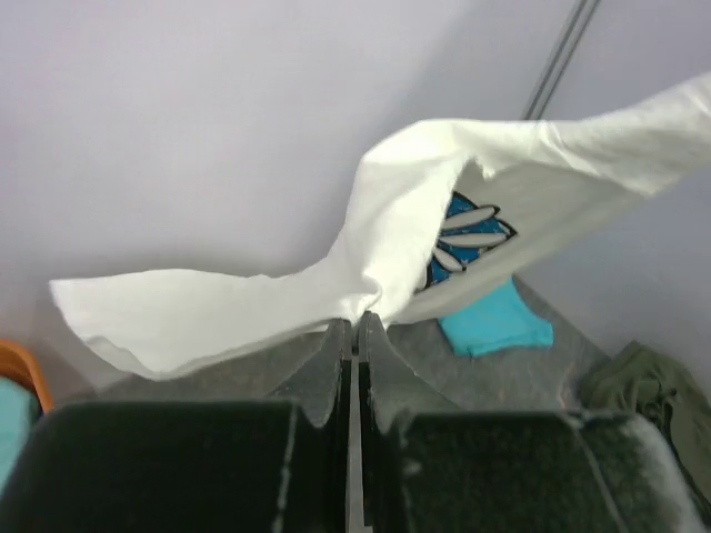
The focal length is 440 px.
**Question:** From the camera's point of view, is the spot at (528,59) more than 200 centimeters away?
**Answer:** no

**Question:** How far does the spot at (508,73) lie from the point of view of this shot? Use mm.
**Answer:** Looks like 747 millimeters.

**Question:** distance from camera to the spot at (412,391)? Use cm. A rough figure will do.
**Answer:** The depth is 8 centimeters.

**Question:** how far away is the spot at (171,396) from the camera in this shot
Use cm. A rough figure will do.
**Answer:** I'd estimate 64 centimeters.

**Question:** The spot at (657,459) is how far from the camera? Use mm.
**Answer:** Estimated at 31 millimeters.

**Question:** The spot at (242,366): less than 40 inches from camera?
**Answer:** yes

